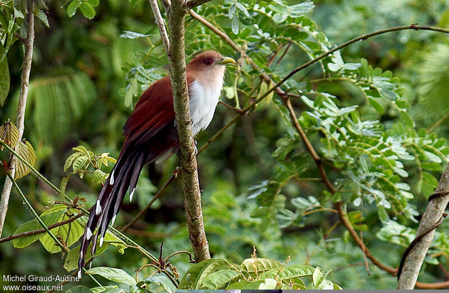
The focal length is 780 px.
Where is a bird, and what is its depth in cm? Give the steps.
Location: (154, 138)
Opposite edges: (78, 275), (218, 52)
Size in the image = sqrt((218 - 78)^2 + (275 - 52)^2) = 263 px
Real size: about 42.0 cm
Distance from the camera = focal length * real size / size in the image = 780 * 42.0 / 263 = 124.6 cm
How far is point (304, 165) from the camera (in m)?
1.400
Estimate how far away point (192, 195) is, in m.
1.095
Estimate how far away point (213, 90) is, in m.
1.301
